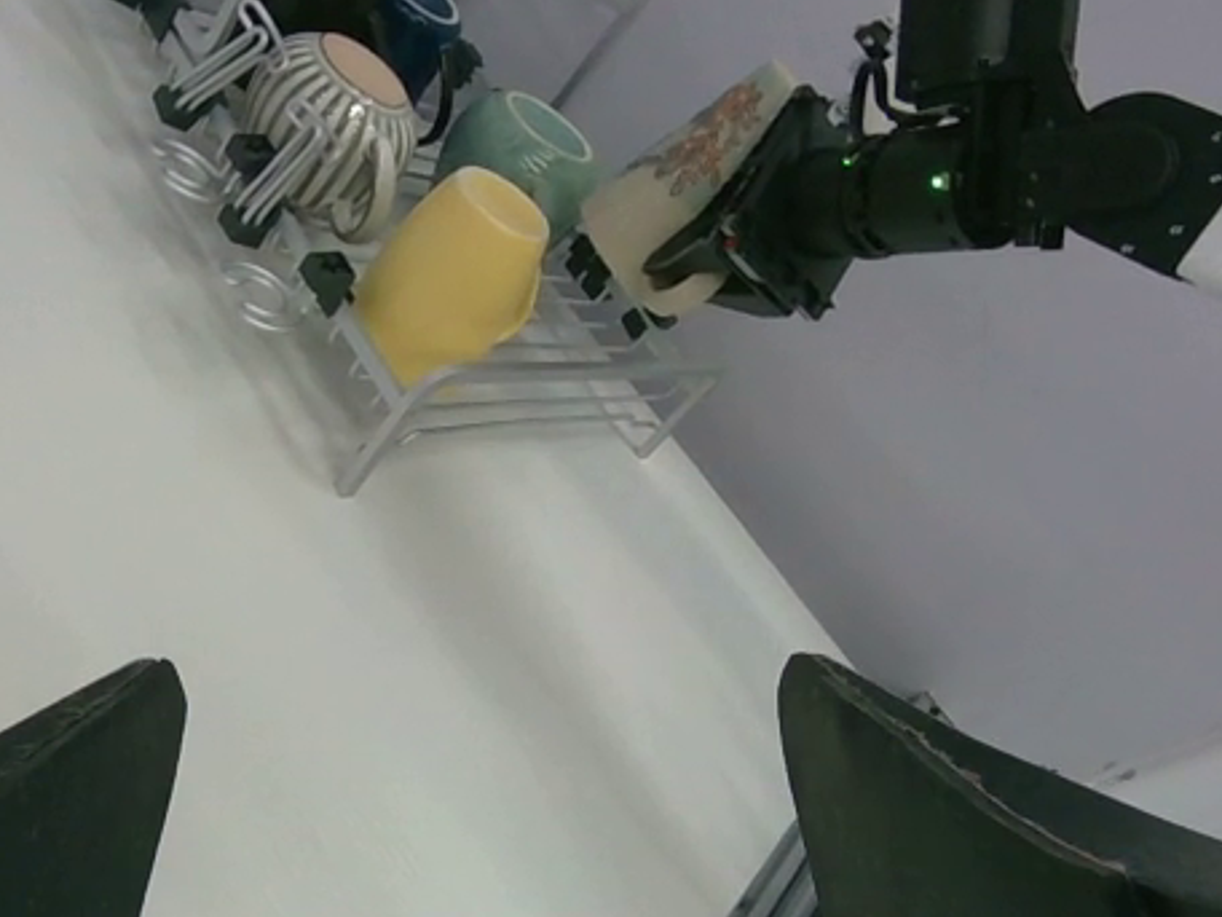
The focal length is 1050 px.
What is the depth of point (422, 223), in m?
0.53
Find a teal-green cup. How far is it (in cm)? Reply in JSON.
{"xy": [505, 132], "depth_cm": 67.9}
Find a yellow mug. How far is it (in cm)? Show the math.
Pixel: (446, 290)
Endpoints: (382, 352), (531, 202)
Span in pixels = √((531 - 382)² + (352 - 202)²) = 211 px
Real span ≈ 10.9 cm
Depth = focal length · real span / span in pixels = 1050 · 10.9 / 211 = 54.2 cm
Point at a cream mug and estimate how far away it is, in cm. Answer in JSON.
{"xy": [665, 186], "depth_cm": 58.6}
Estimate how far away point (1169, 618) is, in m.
0.72
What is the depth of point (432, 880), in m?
0.46
